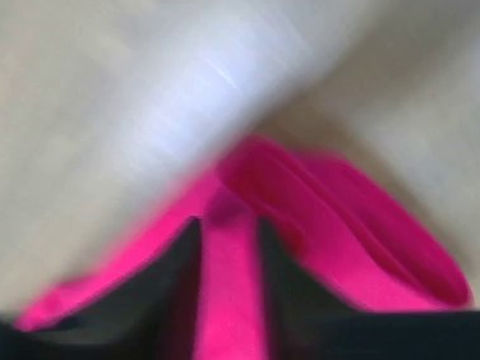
Can you tell me the distance from the gripper's fingers to the pink cloth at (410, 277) (inches)? Round it. Leave out the unit.
3

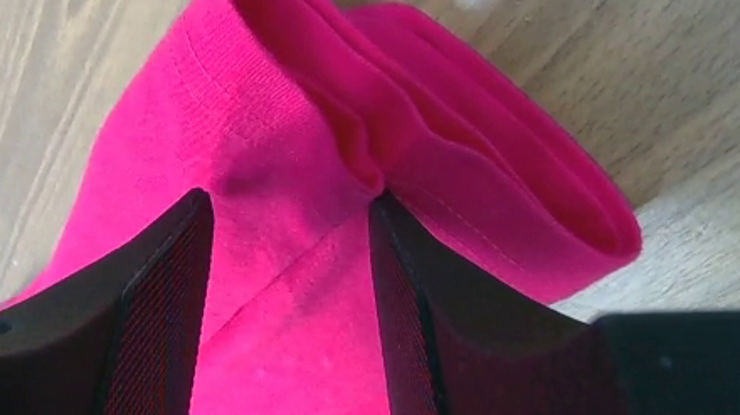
Can you tell me the distance from the gripper's fingers to the pink cloth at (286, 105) (inches)? Round it. Leave out the unit.
1

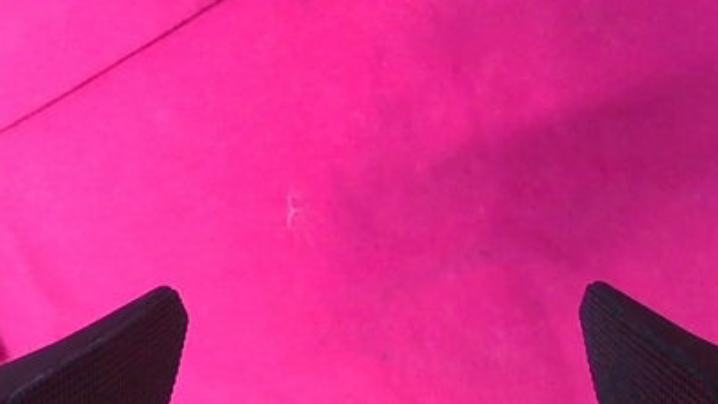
Can you tell me the distance from the gripper's fingers to the pink cloth at (568, 31) (inches)? Round it. Leave out the unit.
4

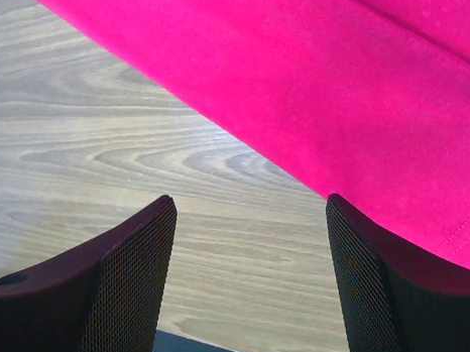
Can you tell me the distance from the gripper's fingers to the pink cloth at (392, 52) (inches)? Round it. Leave out the unit.
4

